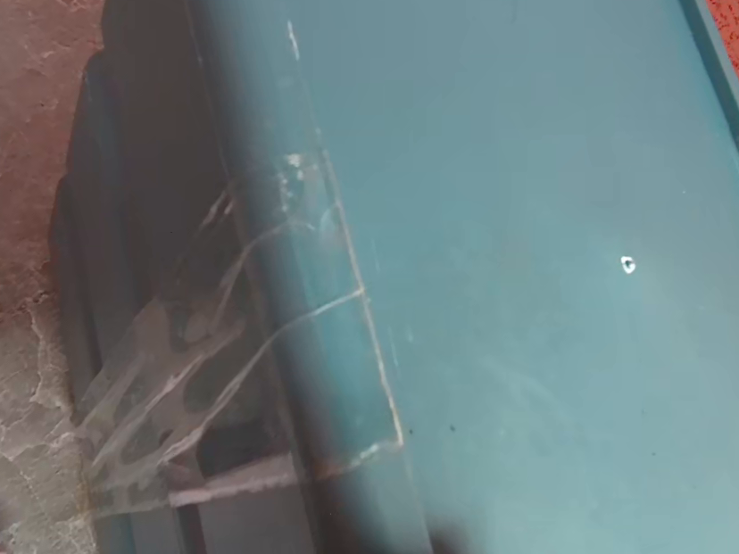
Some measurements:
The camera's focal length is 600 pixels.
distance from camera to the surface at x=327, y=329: 3.7in.
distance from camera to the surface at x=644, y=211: 6.4in.
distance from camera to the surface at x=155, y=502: 6.7in.
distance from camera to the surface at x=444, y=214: 4.7in.
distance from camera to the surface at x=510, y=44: 5.9in.
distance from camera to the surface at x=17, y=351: 10.6in.
